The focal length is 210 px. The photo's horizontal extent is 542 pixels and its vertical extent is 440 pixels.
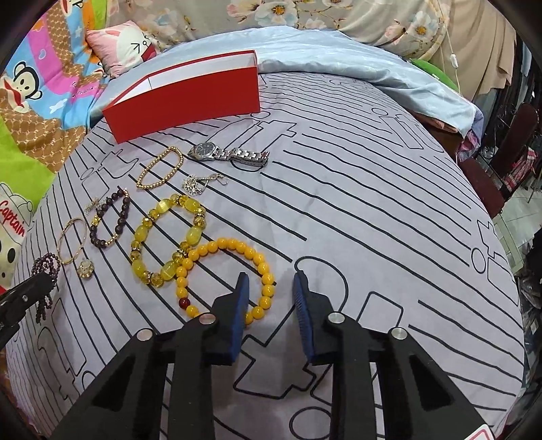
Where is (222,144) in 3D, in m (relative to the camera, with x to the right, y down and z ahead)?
(-0.053, -0.090, 0.209)

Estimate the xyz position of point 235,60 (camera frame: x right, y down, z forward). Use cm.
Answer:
(-7.0, -32.2, 30.5)

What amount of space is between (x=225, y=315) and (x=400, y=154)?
22.8cm

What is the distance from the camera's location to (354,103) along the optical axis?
26.2cm

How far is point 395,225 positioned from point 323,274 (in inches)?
2.87

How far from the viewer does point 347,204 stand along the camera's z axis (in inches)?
6.20

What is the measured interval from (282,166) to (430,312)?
17.0 cm

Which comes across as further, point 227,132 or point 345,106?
point 345,106

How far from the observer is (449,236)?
0.135 m

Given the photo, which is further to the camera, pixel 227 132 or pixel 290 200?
pixel 227 132

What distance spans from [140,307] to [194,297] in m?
0.044

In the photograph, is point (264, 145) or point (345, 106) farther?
point (345, 106)

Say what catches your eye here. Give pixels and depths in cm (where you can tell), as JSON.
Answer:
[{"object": "grey striped cloth", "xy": [356, 203], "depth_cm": 15.7}, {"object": "blue quilt", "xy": [339, 61], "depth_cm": 35.8}, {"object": "yellow bracelet", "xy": [194, 235]}, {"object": "orange bead bracelet", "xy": [230, 247]}]

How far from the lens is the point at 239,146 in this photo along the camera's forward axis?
205 mm

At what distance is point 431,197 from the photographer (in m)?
0.158

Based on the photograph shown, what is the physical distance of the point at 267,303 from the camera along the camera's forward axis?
0.381ft

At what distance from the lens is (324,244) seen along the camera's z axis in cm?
14.0

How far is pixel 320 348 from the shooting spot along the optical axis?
63 mm
